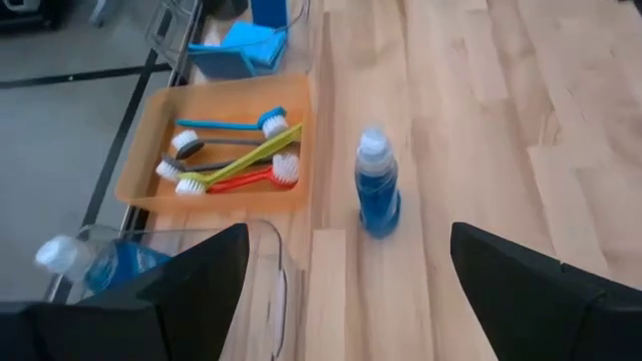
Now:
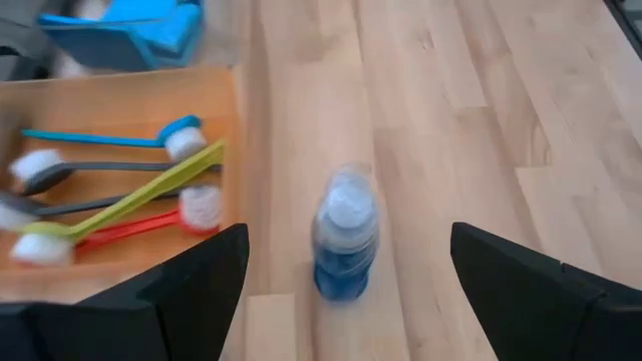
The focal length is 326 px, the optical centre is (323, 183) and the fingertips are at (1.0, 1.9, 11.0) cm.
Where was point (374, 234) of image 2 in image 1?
[393, 172]
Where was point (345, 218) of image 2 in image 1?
[368, 152]
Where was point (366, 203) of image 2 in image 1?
[381, 141]
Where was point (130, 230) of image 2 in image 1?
[239, 182]
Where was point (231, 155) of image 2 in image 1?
[305, 134]
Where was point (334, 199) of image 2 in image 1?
[364, 141]
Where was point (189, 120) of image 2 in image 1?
[277, 111]
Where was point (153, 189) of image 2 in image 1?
[253, 156]
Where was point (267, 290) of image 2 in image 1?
[327, 226]
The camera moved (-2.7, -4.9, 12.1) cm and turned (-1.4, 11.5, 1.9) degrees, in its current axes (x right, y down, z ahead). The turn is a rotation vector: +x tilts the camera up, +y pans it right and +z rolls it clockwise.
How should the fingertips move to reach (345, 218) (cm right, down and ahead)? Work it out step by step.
Same point in image 1: (368, 152)
Lens distortion: small
Without the rotation = (368, 152) rotated by (1.4, -11.5, -1.9) degrees = (301, 144)
Parallax in y = 144 − 218 = -74 px
Pixels from centre = 144 − 183 = -39 px
Depth = (focal length × move down − pixels from centre × move ahead) / parallax = (326 × (-4.9) − (-39) × 12.1) / (-74) = (-1597.4 − (-471.9)) / (-74) = -1125.5 / (-74) = 15.2 cm
Right of the camera = (x − centre x) × depth / focal length = (345 − 323) × 15.2 / 326 = 1.0 cm
Down from the camera = (y − centre y) × depth / focal length = (218 − 183) × 15.2 / 326 = 1.6 cm
Offset = (right, down, depth) − fingertips = (1.0, 1.6, 15.2) − (1.0, 1.9, 11.0) = (0.0, -0.3, 4.2) cm
Would the fingertips close on that exact spot? no
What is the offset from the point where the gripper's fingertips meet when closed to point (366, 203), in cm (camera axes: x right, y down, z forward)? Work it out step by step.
Same point in image 1: (381, 141)
Lens distortion: small
Without the rotation = (381, 141) rotated by (1.4, -11.5, -1.9) degrees = (314, 133)
Parallax in y = 133 − 203 = -70 px
Pixels from centre = 133 − 183 = -50 px
Depth = (focal length × move down − pixels from centre × move ahead) / parallax = (326 × (-4.9) − (-50) × 12.1) / (-70) = (-1597.4 − (-605)) / (-70) = -992.4 / (-70) = 14.2 cm
Right of the camera = (x − centre x) × depth / focal length = (366 − 323) × 14.2 / 326 = 1.9 cm
Down from the camera = (y − centre y) × depth / focal length = (203 − 183) × 14.2 / 326 = 0.9 cm
Offset = (right, down, depth) − fingertips = (1.9, 0.9, 14.2) − (1.0, 1.9, 11.0) = (0.9, -1.0, 3.2) cm
Would the fingertips close on that exact spot? no
